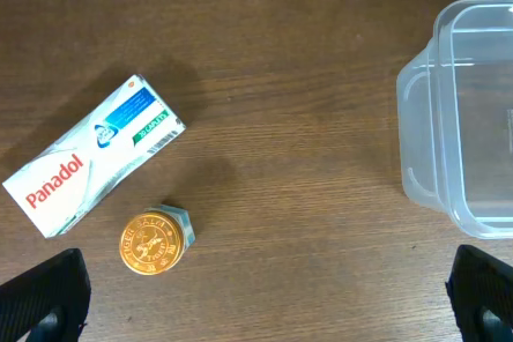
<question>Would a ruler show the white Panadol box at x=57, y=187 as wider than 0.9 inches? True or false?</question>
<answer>True.</answer>
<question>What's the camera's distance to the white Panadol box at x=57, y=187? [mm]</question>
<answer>Its depth is about 255 millimeters.</answer>
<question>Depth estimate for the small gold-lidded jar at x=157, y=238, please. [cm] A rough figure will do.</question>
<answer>Approximately 23 centimeters.</answer>
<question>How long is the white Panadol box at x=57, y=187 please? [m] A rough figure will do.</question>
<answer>Best guess, 0.12 meters.</answer>
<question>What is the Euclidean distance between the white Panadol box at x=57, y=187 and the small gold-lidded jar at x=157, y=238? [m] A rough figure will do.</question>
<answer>~0.08 meters</answer>
